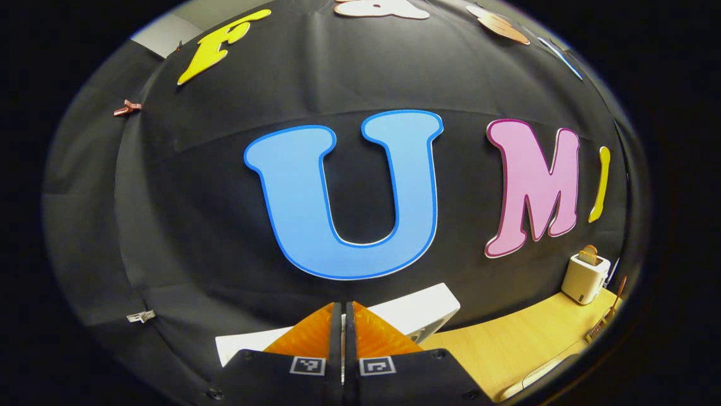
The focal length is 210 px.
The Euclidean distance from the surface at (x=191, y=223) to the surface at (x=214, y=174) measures 15.2 centimetres.
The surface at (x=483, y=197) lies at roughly 31.3 centimetres from the camera.
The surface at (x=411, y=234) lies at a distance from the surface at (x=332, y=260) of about 14.5 centimetres.
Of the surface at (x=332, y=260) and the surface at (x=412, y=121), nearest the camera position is the surface at (x=412, y=121).
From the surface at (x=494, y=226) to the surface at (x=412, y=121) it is 26.1 centimetres.
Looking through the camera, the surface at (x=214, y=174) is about 31.9 centimetres away.
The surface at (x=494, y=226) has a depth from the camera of 32.4 centimetres.
